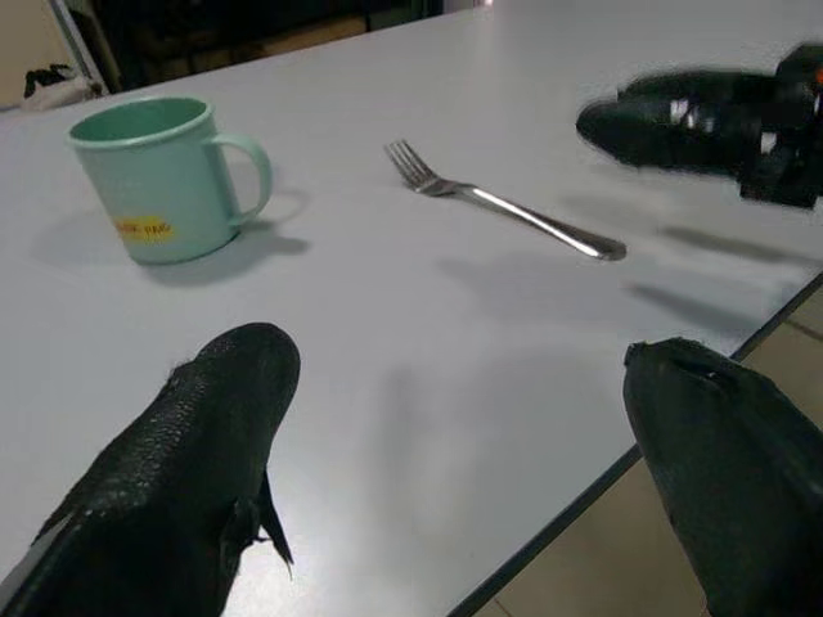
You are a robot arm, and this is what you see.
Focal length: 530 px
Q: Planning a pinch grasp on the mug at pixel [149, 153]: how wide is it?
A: About 8.6 centimeters across.
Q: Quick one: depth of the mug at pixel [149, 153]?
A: Estimated at 27.0 centimeters.
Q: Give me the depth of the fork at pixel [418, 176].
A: About 38.0 centimeters.
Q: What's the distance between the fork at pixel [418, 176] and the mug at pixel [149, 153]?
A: Straight line: 17.9 centimeters.
